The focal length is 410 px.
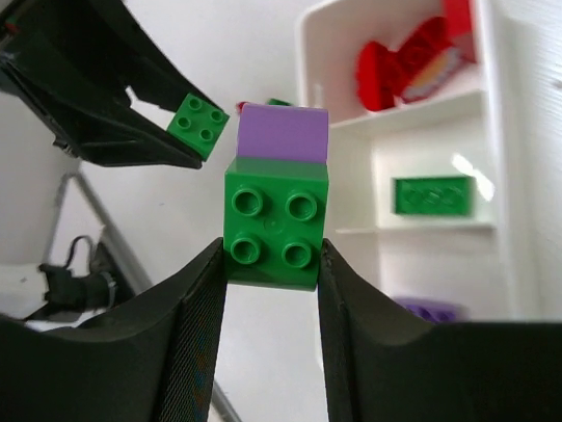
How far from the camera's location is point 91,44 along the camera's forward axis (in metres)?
0.258

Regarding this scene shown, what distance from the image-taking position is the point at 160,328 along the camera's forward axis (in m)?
0.073

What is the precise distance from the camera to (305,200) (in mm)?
126

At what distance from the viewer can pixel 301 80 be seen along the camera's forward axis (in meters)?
0.327

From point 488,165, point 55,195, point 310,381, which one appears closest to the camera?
point 488,165

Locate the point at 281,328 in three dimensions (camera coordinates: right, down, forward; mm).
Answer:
(0, 134, 464)

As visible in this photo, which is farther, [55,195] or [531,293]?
[55,195]

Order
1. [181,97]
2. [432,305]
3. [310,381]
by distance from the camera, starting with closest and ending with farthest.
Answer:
1. [181,97]
2. [432,305]
3. [310,381]

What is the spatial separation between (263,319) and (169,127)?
0.956ft

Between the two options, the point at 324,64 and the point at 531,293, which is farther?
the point at 324,64

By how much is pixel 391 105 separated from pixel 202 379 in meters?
0.301

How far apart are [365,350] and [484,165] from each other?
11.62 inches

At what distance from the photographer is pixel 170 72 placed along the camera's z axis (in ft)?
0.884

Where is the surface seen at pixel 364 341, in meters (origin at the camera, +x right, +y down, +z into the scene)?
(0.013, 0.020, 0.063)

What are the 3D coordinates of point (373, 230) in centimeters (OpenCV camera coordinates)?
(7.4, 1.5, 32.7)

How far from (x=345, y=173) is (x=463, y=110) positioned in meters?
0.107

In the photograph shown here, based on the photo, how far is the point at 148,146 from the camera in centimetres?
26.8

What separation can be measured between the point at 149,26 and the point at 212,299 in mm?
676

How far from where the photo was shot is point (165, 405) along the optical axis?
0.246ft

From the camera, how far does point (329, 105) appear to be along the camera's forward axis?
0.351 metres

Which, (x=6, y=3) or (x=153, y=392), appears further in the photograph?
(x=6, y=3)

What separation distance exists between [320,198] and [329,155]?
0.223 m

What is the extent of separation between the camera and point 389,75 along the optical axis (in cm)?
33.2
